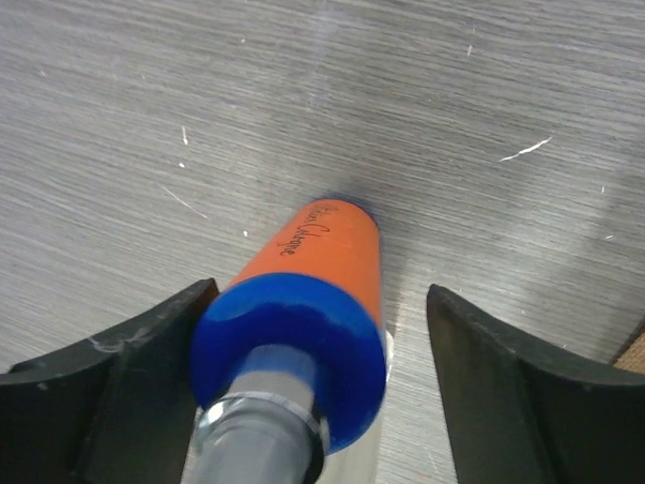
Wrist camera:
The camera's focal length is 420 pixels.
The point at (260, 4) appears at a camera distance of 217 millimeters.
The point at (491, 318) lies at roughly 109 millimeters from the camera.
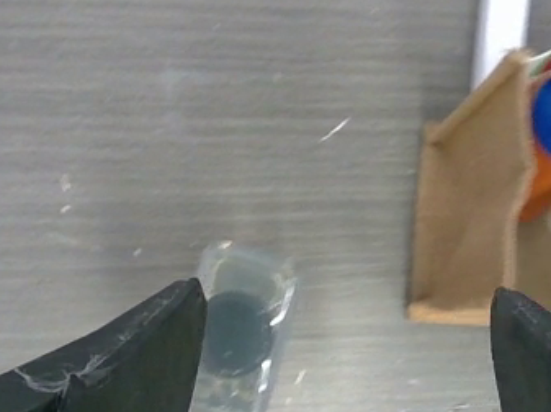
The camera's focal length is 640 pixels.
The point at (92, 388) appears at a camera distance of 90 millimeters.
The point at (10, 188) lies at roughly 449 millimeters from the camera.
